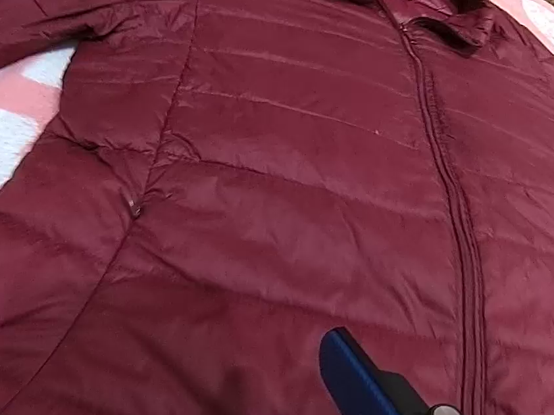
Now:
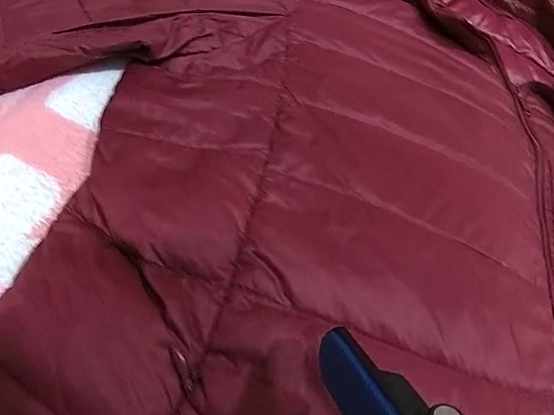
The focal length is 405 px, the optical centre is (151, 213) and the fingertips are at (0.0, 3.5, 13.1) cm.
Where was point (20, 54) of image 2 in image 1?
out of view
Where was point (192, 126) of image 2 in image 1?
[126, 71]
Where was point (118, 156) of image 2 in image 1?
[77, 94]
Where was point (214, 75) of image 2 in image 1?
[141, 42]
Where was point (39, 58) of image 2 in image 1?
[15, 43]
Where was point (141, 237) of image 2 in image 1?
[96, 135]
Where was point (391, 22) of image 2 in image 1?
out of view
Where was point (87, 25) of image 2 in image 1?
[47, 19]
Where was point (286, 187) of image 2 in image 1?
[192, 97]
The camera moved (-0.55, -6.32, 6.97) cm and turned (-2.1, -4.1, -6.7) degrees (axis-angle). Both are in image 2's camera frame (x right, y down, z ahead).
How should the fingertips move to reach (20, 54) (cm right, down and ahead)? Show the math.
Match in image 1: out of view, so can't triangulate
Depth by eye ~ 21.3 cm
Right of the camera ~ -7.6 cm
Down from the camera ~ -9.3 cm
From the fingertips = (right, down, depth) - fingertips = (-7.6, -9.3, 21.3) - (0.0, 3.5, 13.1) = (-7.6, -12.8, 8.2) cm
Would closing now pinch that exact spot? no
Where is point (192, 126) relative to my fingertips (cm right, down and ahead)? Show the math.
Match in image 1: (126, 71)
Lens distortion: too large to triangulate
Depth by eye ~ 18.4 cm
Right of the camera = (x - centre x) * depth / focal length = (192 - 151) * 18.4 / 405 = 1.9 cm
Down from the camera = (y - centre y) * depth / focal length = (126 - 213) * 18.4 / 405 = -4.0 cm
From the fingertips = (right, down, depth) - fingertips = (1.9, -4.0, 18.4) - (0.0, 3.5, 13.1) = (1.9, -7.5, 5.3) cm
Would closing now pinch that exact spot? no
